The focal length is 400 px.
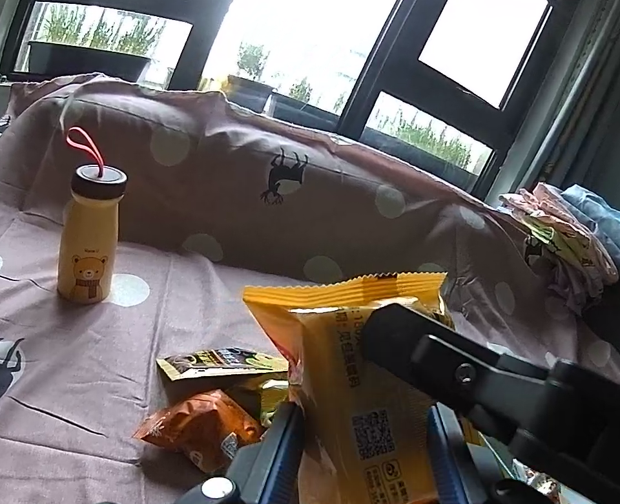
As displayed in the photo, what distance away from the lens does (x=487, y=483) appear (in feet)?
0.221

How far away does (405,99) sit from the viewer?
1.315m

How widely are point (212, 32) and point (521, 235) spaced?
3.409ft

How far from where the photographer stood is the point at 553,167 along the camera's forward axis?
1273 mm

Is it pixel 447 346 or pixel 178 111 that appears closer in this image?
pixel 447 346

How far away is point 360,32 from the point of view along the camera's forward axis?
1229mm

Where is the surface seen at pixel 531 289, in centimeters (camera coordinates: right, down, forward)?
(49.4, 7.3, 78.6)

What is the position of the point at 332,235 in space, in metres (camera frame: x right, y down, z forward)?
(0.037, -0.028, 0.674)

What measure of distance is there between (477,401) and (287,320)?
0.067 metres

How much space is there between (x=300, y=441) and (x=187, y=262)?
46.4 cm

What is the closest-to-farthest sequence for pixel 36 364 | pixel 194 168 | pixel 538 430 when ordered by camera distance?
pixel 538 430, pixel 36 364, pixel 194 168

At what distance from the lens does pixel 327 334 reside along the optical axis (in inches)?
4.60

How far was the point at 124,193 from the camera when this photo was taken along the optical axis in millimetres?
560

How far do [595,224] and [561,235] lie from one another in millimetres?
143

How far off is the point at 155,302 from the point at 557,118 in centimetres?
147.7

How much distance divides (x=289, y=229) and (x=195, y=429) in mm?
432

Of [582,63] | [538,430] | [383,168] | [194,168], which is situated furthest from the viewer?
[582,63]

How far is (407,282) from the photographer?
0.142m

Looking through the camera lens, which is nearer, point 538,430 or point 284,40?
point 538,430

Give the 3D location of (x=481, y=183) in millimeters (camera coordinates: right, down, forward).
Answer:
(718, -311, 1569)

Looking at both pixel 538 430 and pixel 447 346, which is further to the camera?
pixel 447 346

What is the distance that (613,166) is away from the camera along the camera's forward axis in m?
1.228

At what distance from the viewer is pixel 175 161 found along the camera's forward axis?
58.5cm
